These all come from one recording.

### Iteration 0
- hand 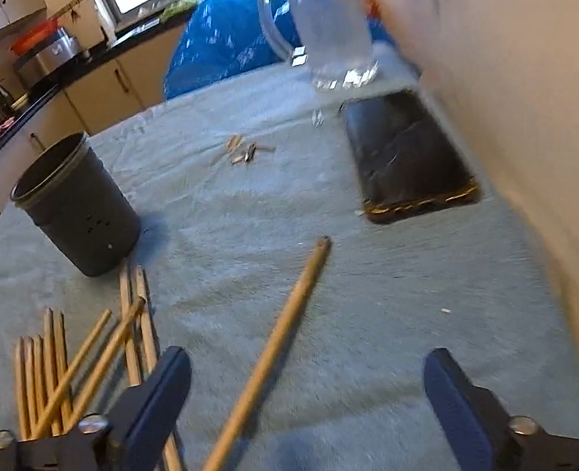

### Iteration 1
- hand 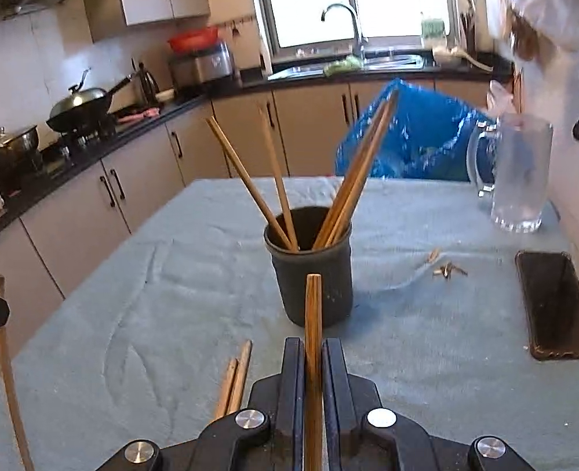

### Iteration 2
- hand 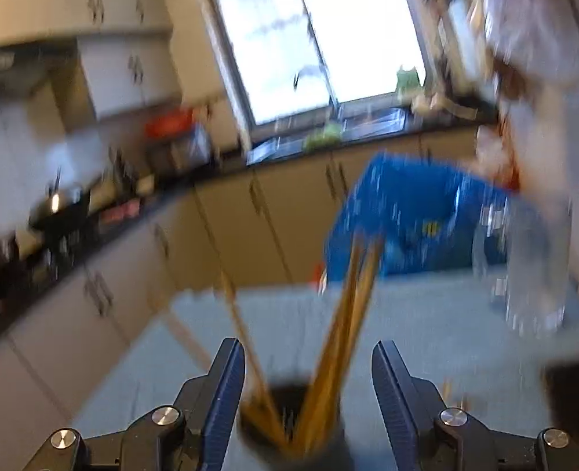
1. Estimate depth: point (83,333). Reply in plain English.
In this image, the depth of point (83,333) is roughly 104.7 centimeters.
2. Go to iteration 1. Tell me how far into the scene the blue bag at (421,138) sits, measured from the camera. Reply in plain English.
The camera is separated from the blue bag at (421,138) by 80.5 centimeters.
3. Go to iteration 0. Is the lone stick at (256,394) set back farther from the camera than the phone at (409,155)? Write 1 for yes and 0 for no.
0
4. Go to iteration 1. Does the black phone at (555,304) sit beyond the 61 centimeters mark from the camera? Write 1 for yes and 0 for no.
0
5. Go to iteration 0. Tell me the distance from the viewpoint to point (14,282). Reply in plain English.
Point (14,282) has a depth from the camera of 32.4 centimeters.
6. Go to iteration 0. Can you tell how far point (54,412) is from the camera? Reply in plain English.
Point (54,412) sits 18.3 centimeters from the camera.
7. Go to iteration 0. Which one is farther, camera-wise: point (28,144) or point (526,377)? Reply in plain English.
Comparing point (526,377) and point (28,144), the more distant object is point (28,144).
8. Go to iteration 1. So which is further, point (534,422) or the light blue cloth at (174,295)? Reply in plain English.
Ranking point (534,422) and the light blue cloth at (174,295) by depth, the farther comes out as the light blue cloth at (174,295).
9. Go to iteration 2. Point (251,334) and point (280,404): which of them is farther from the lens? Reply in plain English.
Between point (251,334) and point (280,404), the one lying at greater depth is point (251,334).
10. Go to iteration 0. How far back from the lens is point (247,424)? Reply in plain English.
From the look of it, point (247,424) is 15.8 centimeters from the camera.
